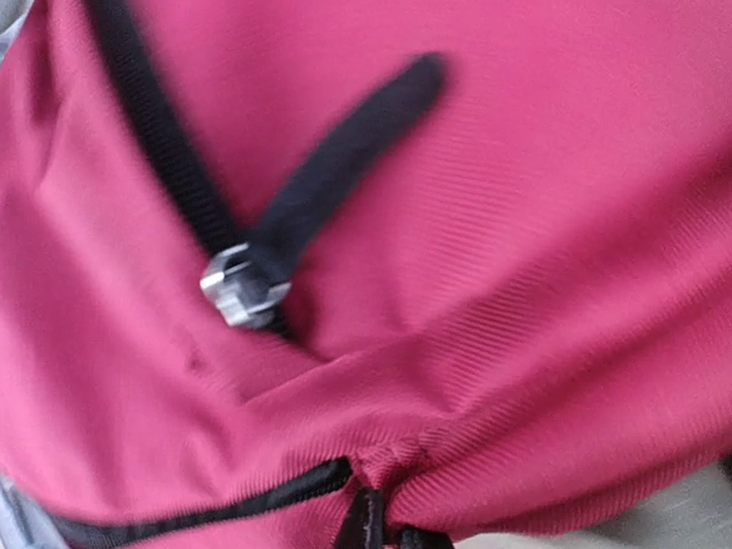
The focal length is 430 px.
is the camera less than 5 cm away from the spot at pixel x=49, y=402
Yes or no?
no

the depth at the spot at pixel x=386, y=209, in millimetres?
79 mm

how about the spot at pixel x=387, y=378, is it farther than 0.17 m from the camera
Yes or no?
no

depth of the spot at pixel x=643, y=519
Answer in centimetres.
8.2 cm

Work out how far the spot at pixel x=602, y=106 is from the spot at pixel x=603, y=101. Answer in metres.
0.001 m

